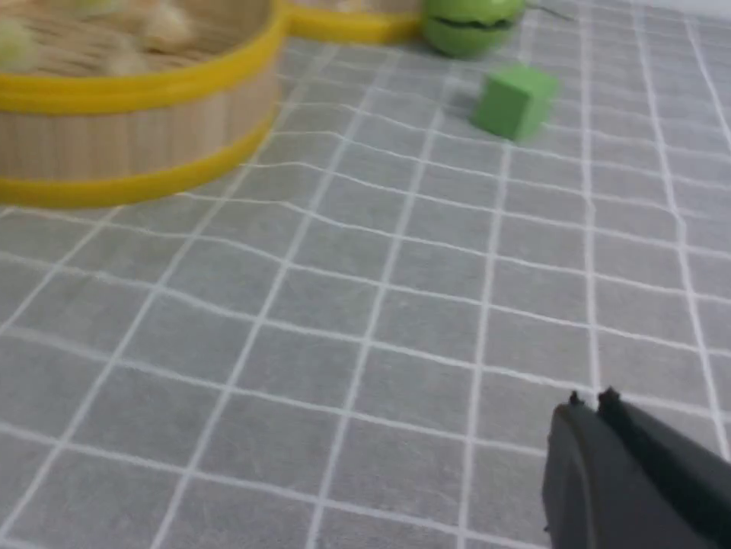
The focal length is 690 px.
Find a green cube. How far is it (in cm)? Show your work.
Location: (512, 101)
Opposite edges: (500, 136), (529, 67)
Size in pixels = sqrt((529 - 500)^2 + (136 - 67)^2) = 75 px
Actual size ≈ 4.7 cm
Distance from the camera = focal length * actual size / size in pixels = 690 * 4.7 / 75 = 43.2 cm
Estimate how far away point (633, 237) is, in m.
0.37
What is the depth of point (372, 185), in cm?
39.0
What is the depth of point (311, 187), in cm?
38.2
